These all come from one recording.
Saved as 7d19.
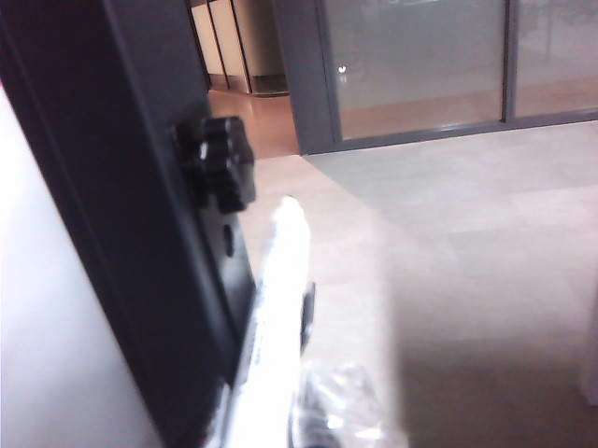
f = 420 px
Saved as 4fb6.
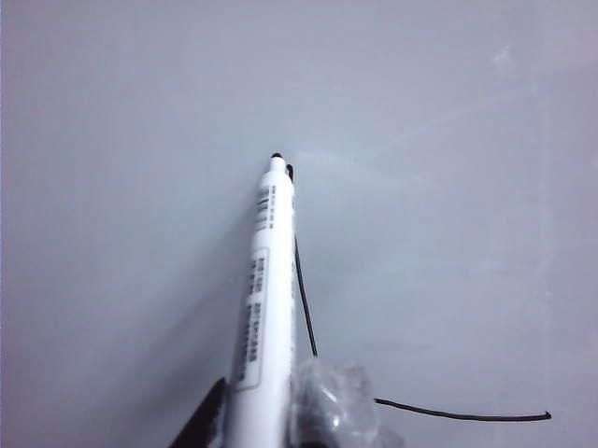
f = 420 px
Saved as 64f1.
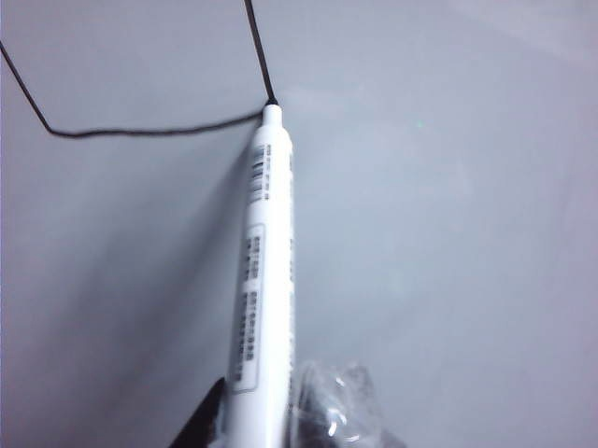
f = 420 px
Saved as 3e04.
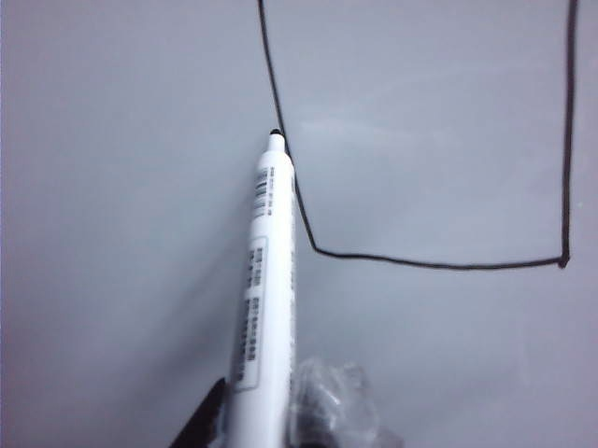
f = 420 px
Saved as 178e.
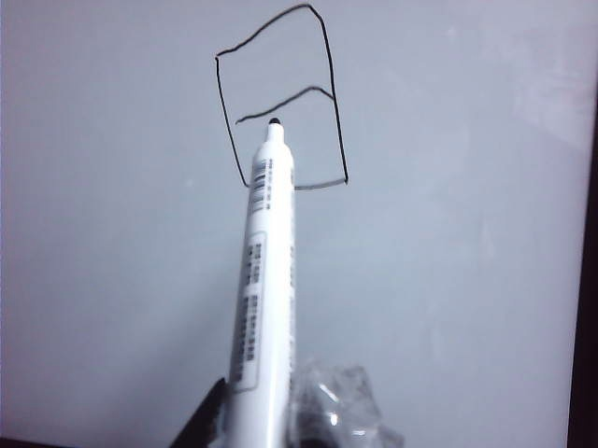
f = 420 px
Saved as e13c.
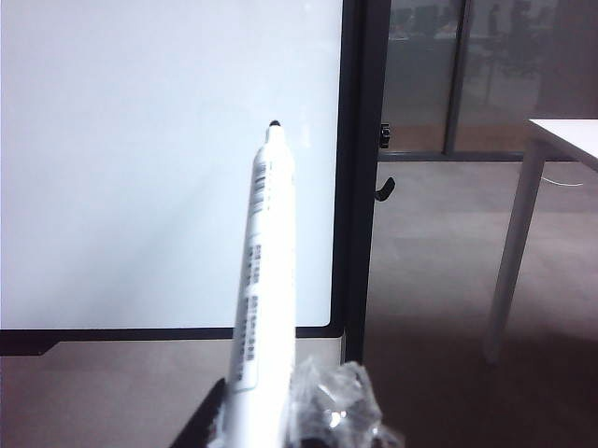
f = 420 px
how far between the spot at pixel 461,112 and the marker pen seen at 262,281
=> 311.3 centimeters
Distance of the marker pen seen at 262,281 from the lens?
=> 10.5 centimeters
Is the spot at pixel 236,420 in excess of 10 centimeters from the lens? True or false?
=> false
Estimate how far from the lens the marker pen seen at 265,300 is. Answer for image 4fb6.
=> 10.7 centimeters
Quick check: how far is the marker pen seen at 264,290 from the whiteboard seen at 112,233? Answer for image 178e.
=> 38.6 centimeters
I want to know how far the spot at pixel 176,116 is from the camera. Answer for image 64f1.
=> 15.9 centimeters
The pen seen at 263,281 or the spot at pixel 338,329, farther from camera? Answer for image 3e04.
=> the spot at pixel 338,329
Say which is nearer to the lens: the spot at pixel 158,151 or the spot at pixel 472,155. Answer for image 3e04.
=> the spot at pixel 472,155
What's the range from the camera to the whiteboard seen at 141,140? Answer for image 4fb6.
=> 18.0 centimeters
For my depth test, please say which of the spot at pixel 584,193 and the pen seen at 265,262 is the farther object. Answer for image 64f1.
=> the spot at pixel 584,193
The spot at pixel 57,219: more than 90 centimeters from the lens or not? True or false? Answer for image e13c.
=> false
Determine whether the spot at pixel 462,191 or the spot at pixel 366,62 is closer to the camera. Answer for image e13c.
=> the spot at pixel 366,62
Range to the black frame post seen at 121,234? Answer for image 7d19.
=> 9.3 centimeters
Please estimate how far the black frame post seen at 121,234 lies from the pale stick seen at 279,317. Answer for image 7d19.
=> 4.3 centimeters
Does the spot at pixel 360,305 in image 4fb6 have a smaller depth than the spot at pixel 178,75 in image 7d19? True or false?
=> false
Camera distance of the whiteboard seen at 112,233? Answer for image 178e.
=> 44.0 centimeters
